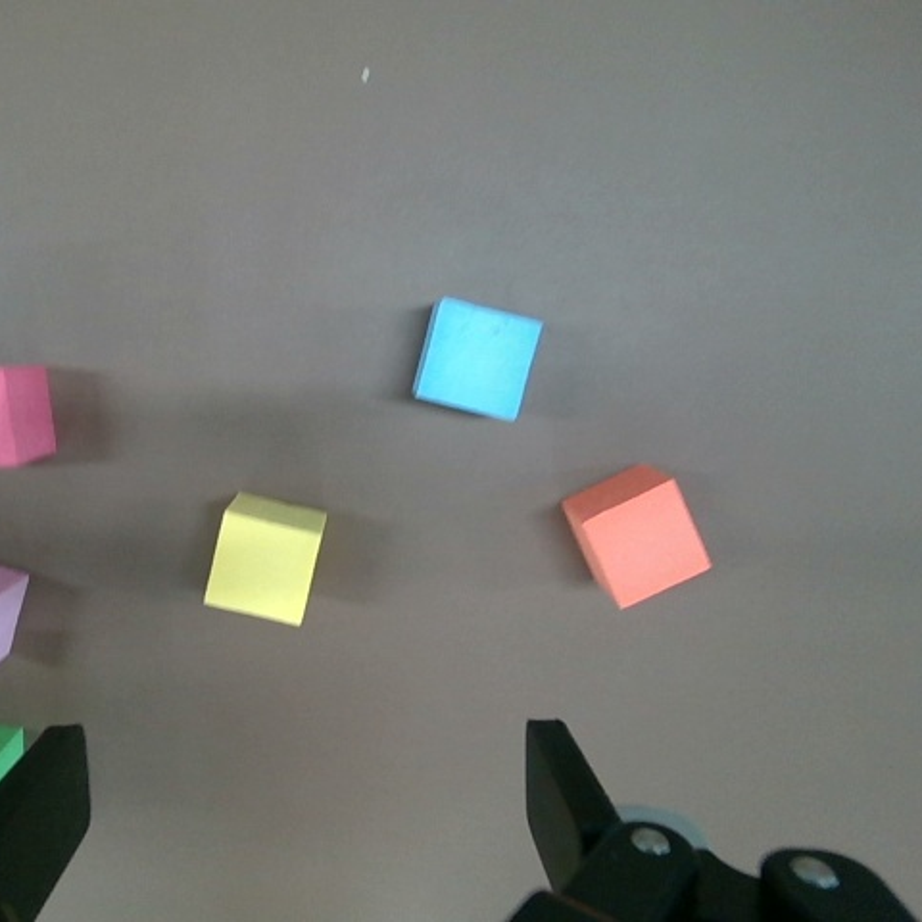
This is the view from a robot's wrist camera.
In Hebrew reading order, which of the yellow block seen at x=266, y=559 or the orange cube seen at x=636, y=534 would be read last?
The yellow block.
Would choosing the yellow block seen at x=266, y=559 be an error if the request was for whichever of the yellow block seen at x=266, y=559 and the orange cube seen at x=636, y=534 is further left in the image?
No.
